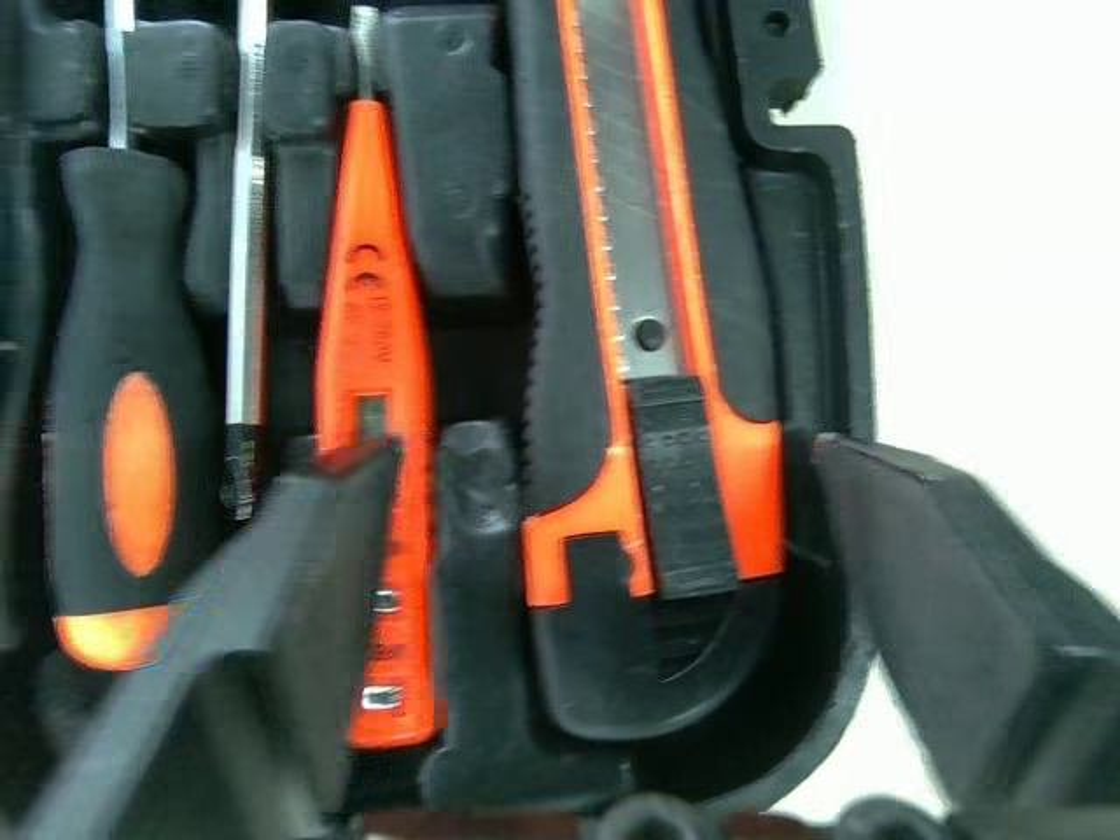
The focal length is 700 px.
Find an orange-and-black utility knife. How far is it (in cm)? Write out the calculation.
Pixel: (637, 352)
Edge pixels: (533, 371), (774, 364)
Apparent size = sqrt((774 - 533)^2 + (371 - 364)^2) = 241 px
Actual size ≈ 3.7 cm
Distance = focal length * actual size / apparent size = 700 * 3.7 / 241 = 10.7 cm
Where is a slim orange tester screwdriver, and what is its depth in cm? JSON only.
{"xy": [361, 431], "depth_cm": 11.0}
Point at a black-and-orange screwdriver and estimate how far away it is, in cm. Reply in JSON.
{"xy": [116, 438], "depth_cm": 10.5}
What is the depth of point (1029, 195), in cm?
13.8
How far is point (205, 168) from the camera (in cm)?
11.7
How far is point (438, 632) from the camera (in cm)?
10.6
